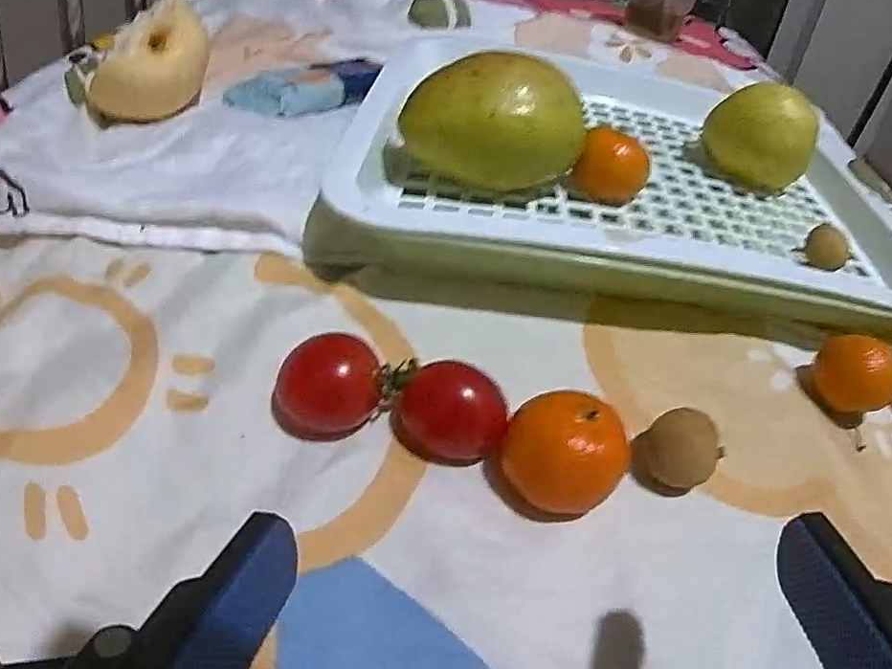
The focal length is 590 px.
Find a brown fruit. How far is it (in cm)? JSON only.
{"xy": [680, 451], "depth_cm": 17.8}
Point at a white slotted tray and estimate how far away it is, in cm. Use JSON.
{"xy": [690, 209], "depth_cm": 30.4}
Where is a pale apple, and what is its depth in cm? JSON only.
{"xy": [148, 75], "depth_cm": 26.0}
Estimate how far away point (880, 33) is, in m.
1.68
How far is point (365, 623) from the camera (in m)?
0.14
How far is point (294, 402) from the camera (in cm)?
16.3
